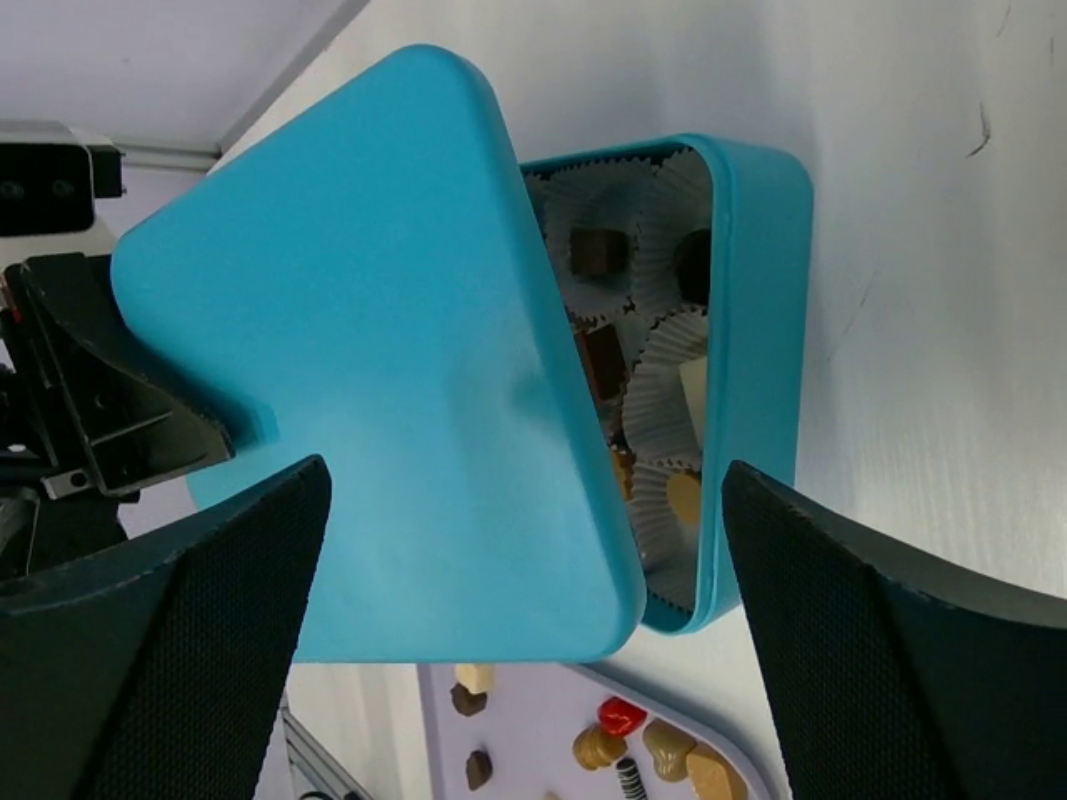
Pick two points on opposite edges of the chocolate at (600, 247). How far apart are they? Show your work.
Real size ≈ 2.2 cm
Opposite edges: (600, 229), (600, 277)
Apparent size = 277 - 229 = 48 px
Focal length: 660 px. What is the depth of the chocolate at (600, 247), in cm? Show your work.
Depth = focal length × real size / apparent size = 660 × 2.2 / 48 = 30.3 cm
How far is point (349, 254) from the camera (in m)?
0.192
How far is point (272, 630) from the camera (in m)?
0.118
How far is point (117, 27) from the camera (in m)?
0.504
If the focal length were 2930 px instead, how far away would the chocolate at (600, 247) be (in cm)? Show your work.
Depth = focal length × real size / apparent size = 2930 × 2.2 / 48 = 134.3 cm
